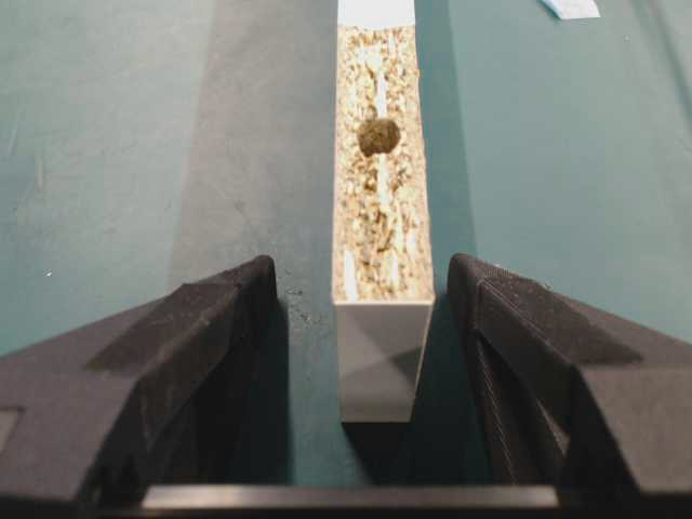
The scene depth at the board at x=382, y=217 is 12.1 cm.
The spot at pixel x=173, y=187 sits 20.5 cm from the camera.
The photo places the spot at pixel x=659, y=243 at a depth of 19.1 cm.
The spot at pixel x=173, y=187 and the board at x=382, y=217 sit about 10.2 cm from each other.
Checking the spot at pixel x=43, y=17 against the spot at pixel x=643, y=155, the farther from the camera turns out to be the spot at pixel x=43, y=17.
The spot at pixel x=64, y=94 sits 22.6 cm from the camera.
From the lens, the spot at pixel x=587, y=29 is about 23.5 cm away.
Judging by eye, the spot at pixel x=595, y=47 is 23.1 cm from the camera.
